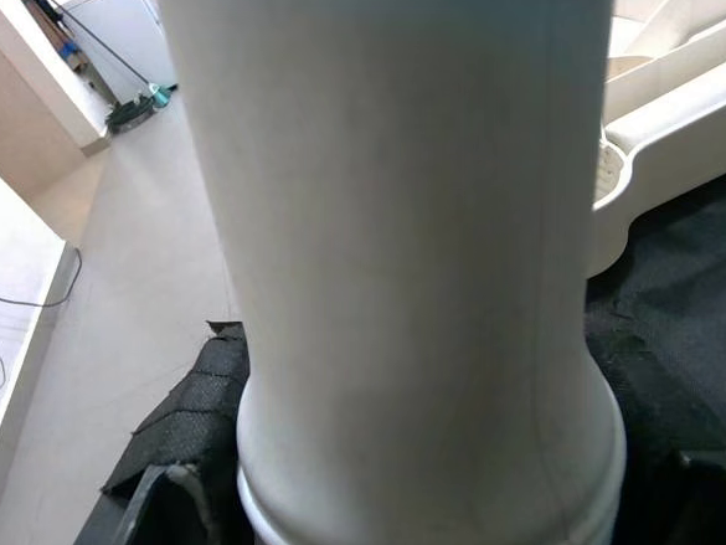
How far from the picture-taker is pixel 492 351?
0.192 ft

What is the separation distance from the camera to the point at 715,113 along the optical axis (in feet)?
0.653

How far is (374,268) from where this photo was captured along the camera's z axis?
54 millimetres

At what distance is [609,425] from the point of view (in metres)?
0.061

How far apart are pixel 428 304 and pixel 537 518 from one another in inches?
1.09

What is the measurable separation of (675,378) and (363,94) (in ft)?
0.179

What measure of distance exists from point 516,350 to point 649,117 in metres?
0.209

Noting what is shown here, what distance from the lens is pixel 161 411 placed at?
6.6cm

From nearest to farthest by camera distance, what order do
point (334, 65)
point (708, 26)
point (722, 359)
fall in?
point (334, 65)
point (722, 359)
point (708, 26)

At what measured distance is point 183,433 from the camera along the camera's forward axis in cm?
6.0

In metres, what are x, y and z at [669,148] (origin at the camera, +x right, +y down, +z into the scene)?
(0.126, -0.051, 0.202)

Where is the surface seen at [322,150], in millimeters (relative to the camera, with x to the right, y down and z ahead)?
(-4, -12, 50)

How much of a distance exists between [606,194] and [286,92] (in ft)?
0.646

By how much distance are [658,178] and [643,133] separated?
0.024 m

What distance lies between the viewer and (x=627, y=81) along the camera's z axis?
0.774ft

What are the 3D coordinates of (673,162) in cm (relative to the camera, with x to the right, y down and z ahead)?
(12.8, -4.6, 20.4)

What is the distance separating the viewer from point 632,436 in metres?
0.061

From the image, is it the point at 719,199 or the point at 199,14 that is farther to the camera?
the point at 719,199

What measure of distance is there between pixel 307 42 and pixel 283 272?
24 millimetres

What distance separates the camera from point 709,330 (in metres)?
0.177

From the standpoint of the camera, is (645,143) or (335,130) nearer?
(335,130)

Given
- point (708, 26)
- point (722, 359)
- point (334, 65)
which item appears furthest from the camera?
point (708, 26)

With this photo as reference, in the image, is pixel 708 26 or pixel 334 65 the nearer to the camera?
pixel 334 65
